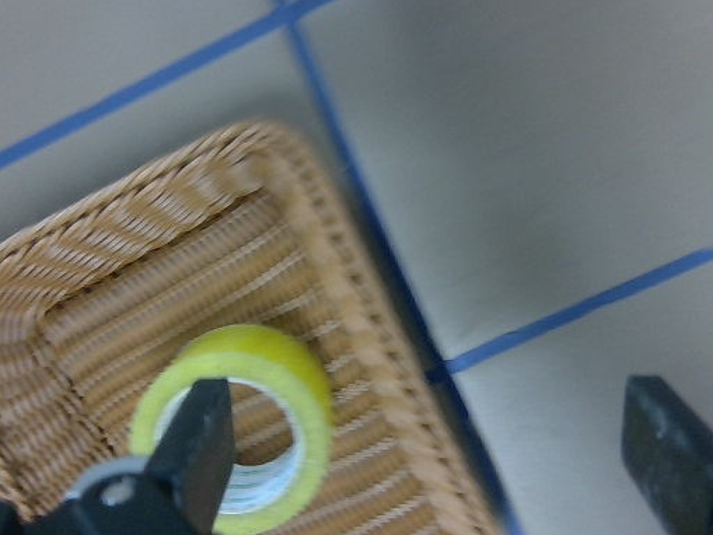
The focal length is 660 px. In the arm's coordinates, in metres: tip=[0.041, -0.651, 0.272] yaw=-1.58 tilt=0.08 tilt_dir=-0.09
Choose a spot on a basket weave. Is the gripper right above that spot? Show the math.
Basket weave: at (46, 338)
Going straight down, the gripper lands at: (405, 245)
Offset right in the image ≈ -0.220 m
Offset up in the image ≈ -0.054 m
Image right, in the arm's axes = (cos(yaw), sin(yaw)) = (cos(-1.58), sin(-1.58)) = (-0.009, -1.000)
Image up, in the arm's axes = (-sin(yaw), cos(yaw)) = (1.000, -0.009)
Move = offset right * image right + offset up * image up = -0.220 * (-0.009, -1.000) + (-0.054) * (1.000, -0.009) = (-0.052, 0.220) m
Goal = tip + move = (0.041, -0.651) + (-0.052, 0.220) = (-0.011, -0.431) m
Length of the move = sqrt((-0.052)^2 + 0.220^2) = 0.226 m
Lined up (within 0.02 m)? 0.226 >= 0.02, so no
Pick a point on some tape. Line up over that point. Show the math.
Tape: at (254, 356)
Going straight down, the gripper lands at: (405, 245)
Offset right in the image ≈ -0.084 m
Offset up in the image ≈ -0.053 m
Image right, in the arm's axes = (cos(yaw), sin(yaw)) = (cos(-1.58), sin(-1.58)) = (-0.009, -1.000)
Image up, in the arm's axes = (-sin(yaw), cos(yaw)) = (1.000, -0.009)
Move = offset right * image right + offset up * image up = -0.084 * (-0.009, -1.000) + (-0.053) * (1.000, -0.009) = (-0.052, 0.084) m
Goal = tip + move = (0.041, -0.651) + (-0.052, 0.084) = (-0.011, -0.567) m
Length of the move = sqrt((-0.052)^2 + 0.084^2) = 0.099 m
Lined up already (within 0.02 m)? 0.099 >= 0.02, so no
